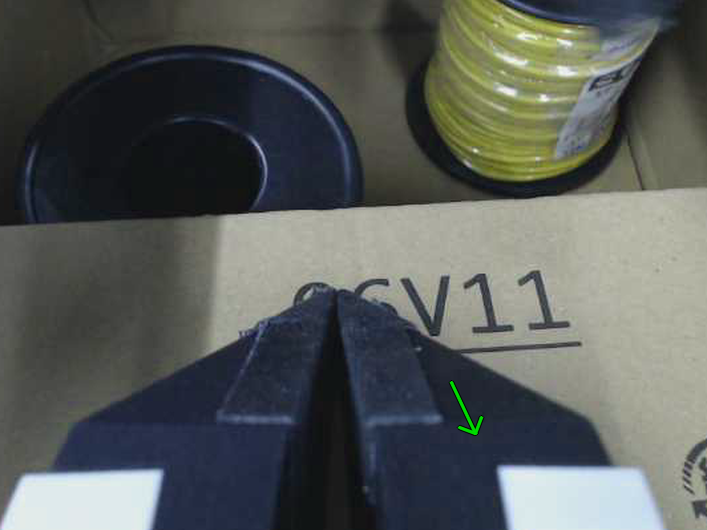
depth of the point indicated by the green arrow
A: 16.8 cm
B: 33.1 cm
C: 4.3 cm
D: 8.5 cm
D
